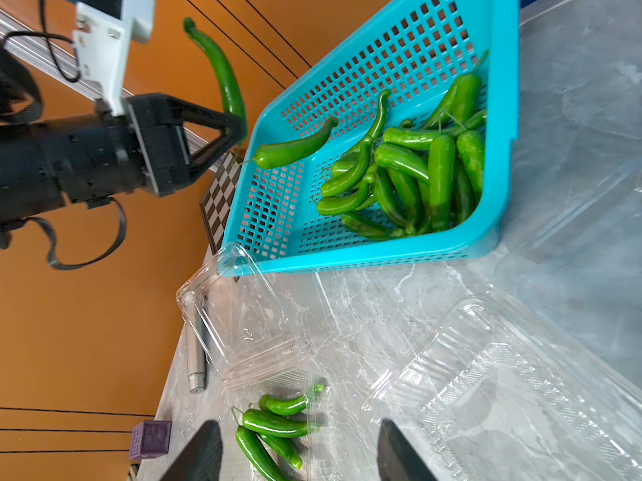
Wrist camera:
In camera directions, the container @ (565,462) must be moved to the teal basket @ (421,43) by 4 centimeters left, 33 centimeters up and 13 centimeters forward.
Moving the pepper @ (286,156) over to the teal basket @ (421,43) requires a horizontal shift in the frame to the right.
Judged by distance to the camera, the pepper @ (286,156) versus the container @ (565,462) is farther.
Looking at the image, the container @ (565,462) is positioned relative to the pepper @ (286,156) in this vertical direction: down.
